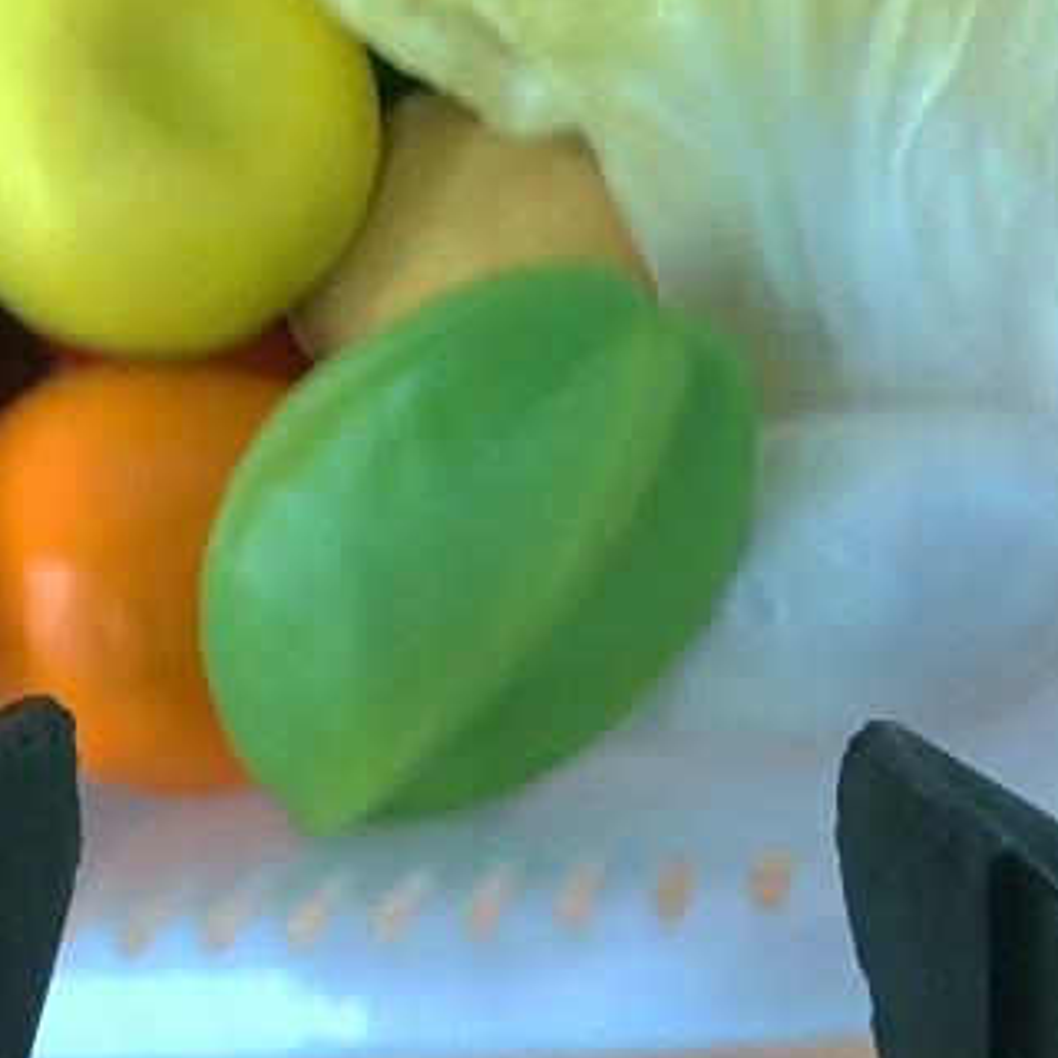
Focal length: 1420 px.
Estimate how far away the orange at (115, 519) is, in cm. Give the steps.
Real size ≈ 6.7 cm
Endpoints: (83, 767), (136, 363)
Size in the image = √((136 − 83)² + (767 − 363)²) = 407 px
Depth = focal length × real size ÷ size in the image = 1420 × 6.7 ÷ 407 = 23.4 cm
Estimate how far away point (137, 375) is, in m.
0.23
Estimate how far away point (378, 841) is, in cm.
19.9
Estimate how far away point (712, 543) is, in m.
0.19
